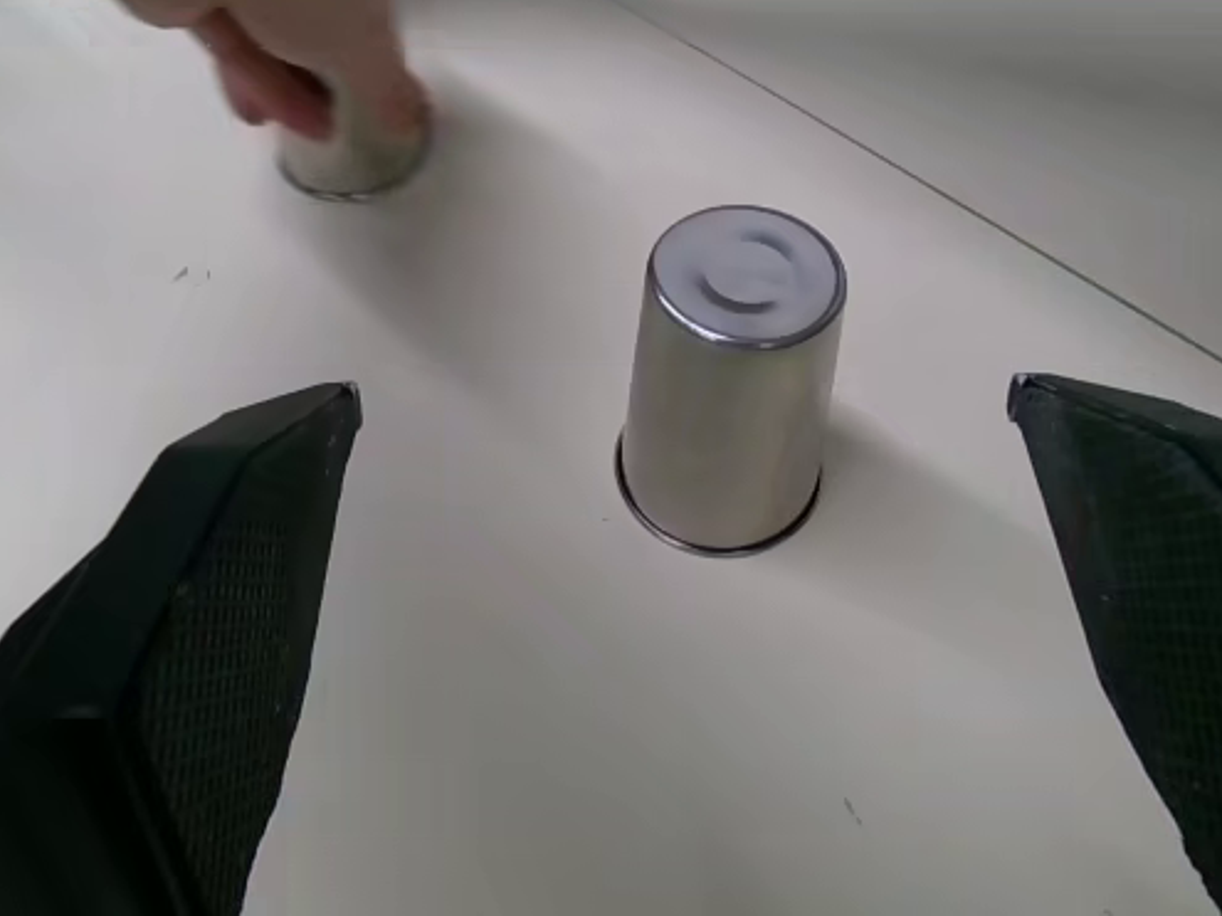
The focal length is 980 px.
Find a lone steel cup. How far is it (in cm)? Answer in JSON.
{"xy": [731, 378], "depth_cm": 21.0}
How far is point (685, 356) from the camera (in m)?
0.212
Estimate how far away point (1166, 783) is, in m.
0.075
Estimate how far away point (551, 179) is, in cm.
34.4
